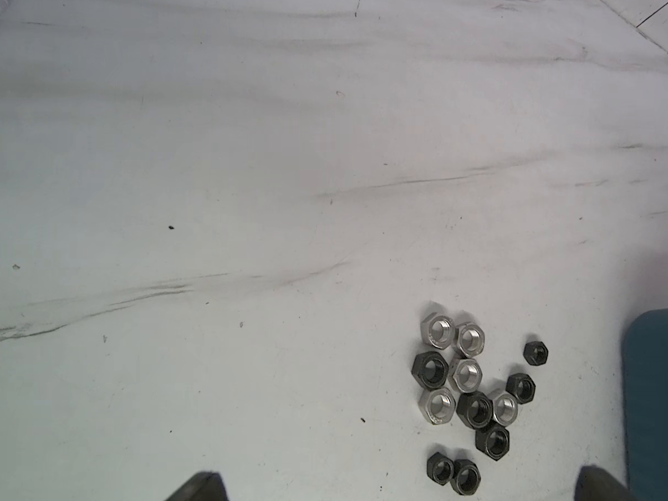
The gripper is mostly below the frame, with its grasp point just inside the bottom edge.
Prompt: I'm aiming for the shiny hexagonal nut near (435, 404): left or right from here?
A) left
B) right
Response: B) right

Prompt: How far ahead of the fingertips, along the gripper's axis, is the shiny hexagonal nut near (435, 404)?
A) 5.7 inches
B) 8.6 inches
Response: A) 5.7 inches

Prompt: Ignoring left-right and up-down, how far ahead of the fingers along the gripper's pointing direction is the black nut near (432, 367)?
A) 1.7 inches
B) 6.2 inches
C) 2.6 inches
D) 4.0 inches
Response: B) 6.2 inches

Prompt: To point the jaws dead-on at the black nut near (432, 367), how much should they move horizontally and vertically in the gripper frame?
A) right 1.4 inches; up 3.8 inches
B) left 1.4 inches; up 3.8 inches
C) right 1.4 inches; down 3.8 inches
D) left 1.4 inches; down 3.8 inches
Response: C) right 1.4 inches; down 3.8 inches

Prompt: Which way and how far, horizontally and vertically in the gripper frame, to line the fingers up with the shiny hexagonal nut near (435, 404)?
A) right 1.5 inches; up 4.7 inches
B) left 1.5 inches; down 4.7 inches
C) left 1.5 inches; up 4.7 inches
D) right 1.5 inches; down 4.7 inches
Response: D) right 1.5 inches; down 4.7 inches

